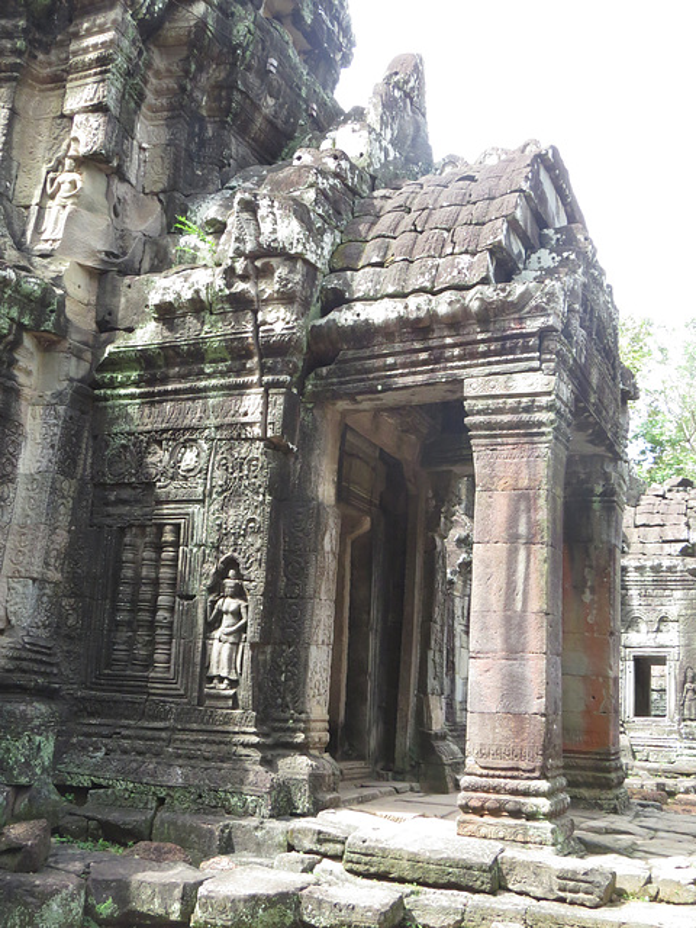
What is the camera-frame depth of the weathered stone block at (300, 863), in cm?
584.4
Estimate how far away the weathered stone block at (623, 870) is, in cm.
537.9
